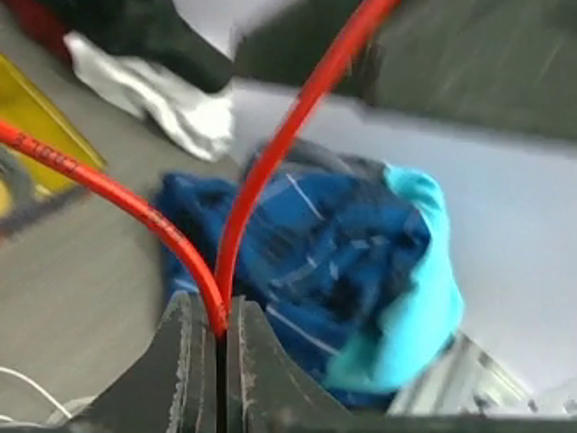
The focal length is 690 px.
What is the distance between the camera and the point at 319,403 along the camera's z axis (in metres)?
0.087

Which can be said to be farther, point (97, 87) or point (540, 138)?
point (97, 87)

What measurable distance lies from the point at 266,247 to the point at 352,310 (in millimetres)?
97

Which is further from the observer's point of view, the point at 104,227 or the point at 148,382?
the point at 104,227

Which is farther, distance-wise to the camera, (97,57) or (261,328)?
(97,57)

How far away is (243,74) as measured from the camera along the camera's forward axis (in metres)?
0.182

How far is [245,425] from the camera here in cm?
7.7

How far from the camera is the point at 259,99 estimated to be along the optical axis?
0.851 meters

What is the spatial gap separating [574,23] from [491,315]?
757 millimetres

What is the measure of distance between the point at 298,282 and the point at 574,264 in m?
0.337

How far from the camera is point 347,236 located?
629mm

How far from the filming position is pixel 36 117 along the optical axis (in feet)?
2.138

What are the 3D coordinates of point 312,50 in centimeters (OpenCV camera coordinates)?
(0.6, -4.3, 18.0)

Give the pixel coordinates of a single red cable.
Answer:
(27, 145)

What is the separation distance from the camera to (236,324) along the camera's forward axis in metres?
0.119

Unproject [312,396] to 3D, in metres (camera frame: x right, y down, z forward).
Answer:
(0.003, 0.023, 0.089)

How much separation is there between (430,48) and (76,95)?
692 millimetres

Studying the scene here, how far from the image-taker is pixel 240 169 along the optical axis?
2.723 feet

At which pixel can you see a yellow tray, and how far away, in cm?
[4,102], 66.0 cm
